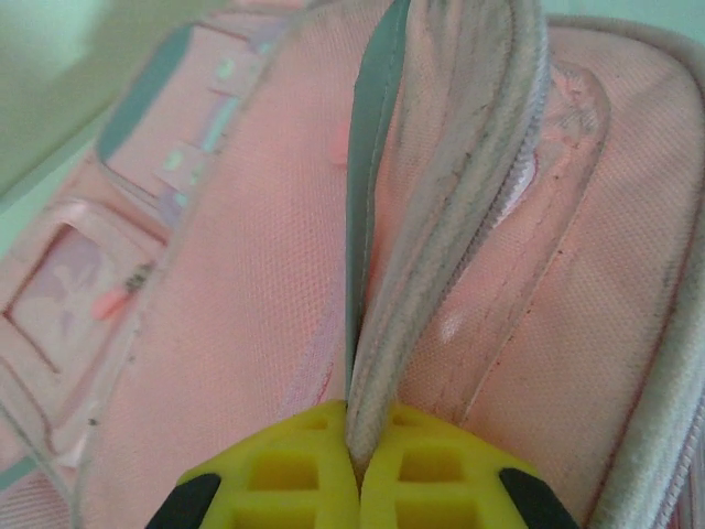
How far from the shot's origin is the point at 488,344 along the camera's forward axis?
97 millimetres

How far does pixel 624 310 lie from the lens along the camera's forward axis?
8.7 centimetres

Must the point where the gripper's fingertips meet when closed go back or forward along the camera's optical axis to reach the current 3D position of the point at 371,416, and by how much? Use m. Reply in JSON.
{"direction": "back", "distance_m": 0.019}

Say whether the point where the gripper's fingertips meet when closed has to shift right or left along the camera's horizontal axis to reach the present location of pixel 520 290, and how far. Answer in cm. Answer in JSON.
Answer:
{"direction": "right", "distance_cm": 3.6}

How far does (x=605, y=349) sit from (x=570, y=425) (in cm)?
1.7

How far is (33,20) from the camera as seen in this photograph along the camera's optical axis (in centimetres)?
32.3

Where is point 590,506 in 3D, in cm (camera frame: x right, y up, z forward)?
(4.2, -4.3, 7.6)

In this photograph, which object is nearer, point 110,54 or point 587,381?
point 587,381

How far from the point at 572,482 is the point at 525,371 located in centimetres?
2.2

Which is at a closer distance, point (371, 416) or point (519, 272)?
point (371, 416)

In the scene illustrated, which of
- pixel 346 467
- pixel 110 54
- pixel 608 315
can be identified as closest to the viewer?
pixel 346 467

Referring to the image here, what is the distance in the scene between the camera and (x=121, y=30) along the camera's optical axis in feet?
1.204

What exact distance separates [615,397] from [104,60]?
1.458 ft

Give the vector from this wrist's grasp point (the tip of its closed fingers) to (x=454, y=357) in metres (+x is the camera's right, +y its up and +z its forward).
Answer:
(0.021, 0.013, 0.004)

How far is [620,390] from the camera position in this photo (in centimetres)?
8.1

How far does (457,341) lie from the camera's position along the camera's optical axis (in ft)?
0.320

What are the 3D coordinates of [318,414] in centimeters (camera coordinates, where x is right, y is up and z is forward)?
(-0.7, -2.9, 8.3)

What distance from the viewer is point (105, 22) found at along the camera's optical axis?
355mm

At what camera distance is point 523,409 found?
89 mm

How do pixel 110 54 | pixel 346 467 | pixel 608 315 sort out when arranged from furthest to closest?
pixel 110 54 → pixel 608 315 → pixel 346 467

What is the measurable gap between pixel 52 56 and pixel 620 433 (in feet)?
1.456

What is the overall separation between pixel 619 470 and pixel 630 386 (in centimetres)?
1.5

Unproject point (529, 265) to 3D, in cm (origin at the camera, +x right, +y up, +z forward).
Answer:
(4.0, -0.1, 9.9)

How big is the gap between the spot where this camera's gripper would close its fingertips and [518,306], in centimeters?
4.3

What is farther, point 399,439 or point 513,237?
point 513,237

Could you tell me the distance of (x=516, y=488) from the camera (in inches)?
2.31
